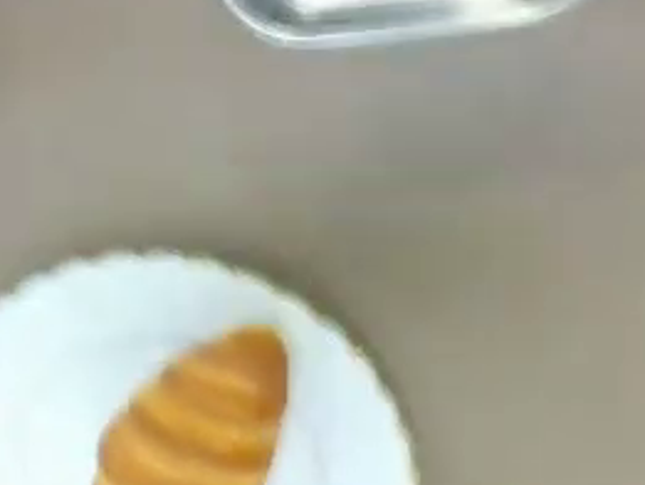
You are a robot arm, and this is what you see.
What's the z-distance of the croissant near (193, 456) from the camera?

30.3 centimeters.

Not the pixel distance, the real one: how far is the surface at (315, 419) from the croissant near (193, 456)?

4.7 centimeters.

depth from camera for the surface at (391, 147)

30.7 centimeters.

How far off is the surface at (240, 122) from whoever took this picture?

31.4 centimeters.

